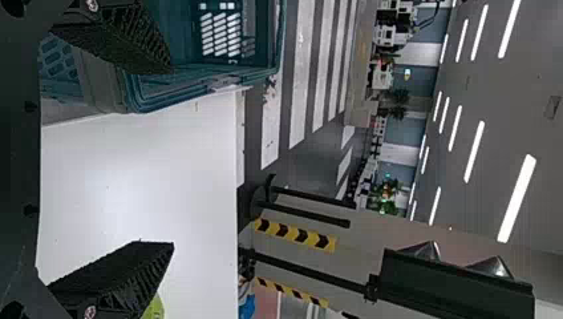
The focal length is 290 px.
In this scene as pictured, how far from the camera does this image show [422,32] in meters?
13.031

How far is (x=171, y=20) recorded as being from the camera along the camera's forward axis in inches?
17.74

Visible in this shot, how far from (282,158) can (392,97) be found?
12.341 m

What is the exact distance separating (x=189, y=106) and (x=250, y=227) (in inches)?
93.02

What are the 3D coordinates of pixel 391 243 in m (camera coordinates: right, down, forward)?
(0.983, 0.770, 2.578)

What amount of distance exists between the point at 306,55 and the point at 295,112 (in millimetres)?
680

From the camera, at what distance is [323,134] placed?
16.281 ft

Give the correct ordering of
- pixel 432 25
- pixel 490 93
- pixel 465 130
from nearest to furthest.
pixel 490 93
pixel 465 130
pixel 432 25

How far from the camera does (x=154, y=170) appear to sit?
18.43 inches

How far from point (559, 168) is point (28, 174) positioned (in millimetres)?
3948

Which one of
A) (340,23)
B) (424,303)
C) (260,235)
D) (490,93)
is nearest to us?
(424,303)

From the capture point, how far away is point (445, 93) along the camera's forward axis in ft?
33.203

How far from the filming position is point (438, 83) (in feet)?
40.069

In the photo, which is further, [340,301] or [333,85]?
[333,85]

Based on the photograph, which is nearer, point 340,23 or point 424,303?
point 424,303

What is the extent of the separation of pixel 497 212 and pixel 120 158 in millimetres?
4988

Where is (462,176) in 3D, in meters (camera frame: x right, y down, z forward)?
(3.886, 0.385, 6.137)

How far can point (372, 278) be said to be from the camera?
1694mm

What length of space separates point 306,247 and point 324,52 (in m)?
2.739

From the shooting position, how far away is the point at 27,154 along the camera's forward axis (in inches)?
5.00

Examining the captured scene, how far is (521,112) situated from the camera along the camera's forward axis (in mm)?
3918

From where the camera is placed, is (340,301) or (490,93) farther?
(490,93)

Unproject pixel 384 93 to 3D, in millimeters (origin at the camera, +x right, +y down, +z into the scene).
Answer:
(5022, -3155, 14046)
